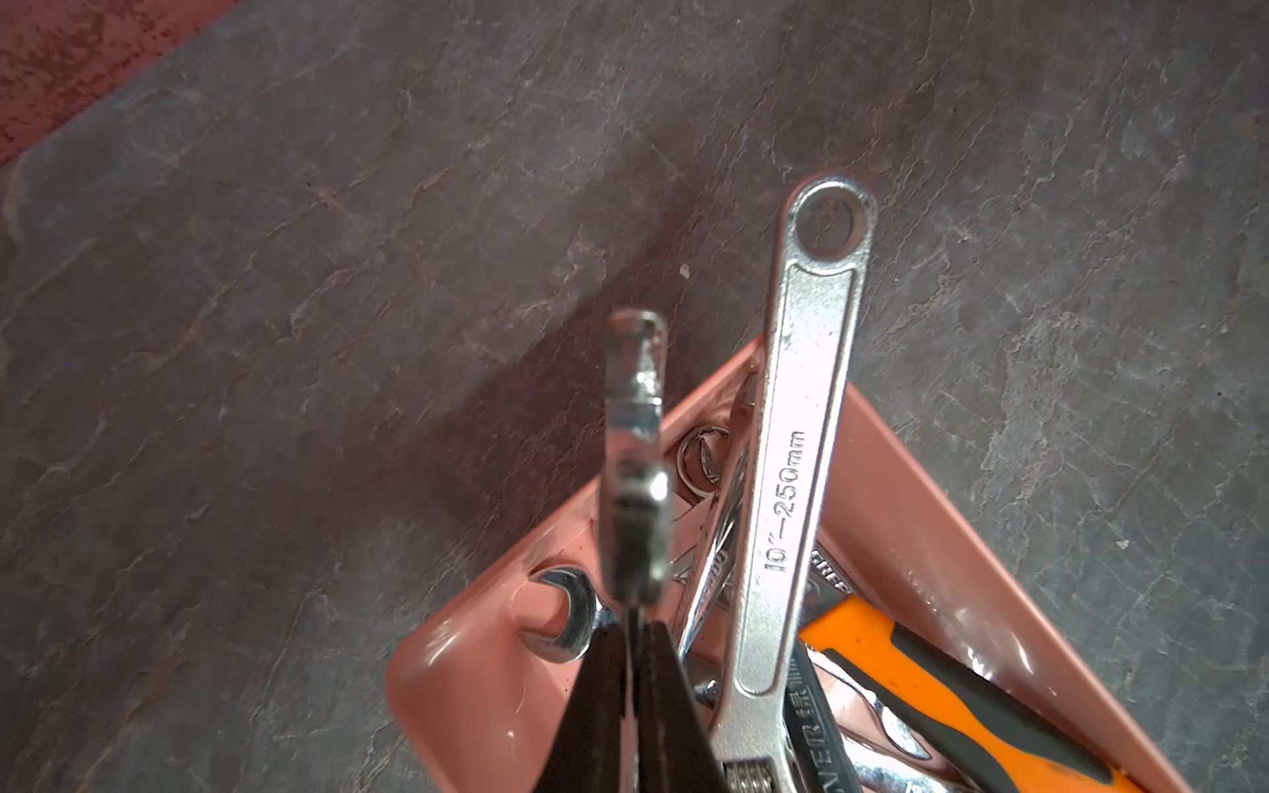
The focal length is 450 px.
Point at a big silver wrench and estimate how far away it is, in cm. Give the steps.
Location: (817, 282)
Edges: (749, 476), (824, 487)
Size in pixels = sqrt((824 - 749)^2 + (487 - 476)^2) = 76 px
Actual size ≈ 2.3 cm
Distance = focal length * actual size / size in pixels = 450 * 2.3 / 76 = 13.6 cm
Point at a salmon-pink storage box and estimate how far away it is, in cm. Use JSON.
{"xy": [478, 698], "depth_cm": 14.8}
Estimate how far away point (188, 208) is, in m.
0.232
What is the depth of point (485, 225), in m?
0.235
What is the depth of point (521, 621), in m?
0.198
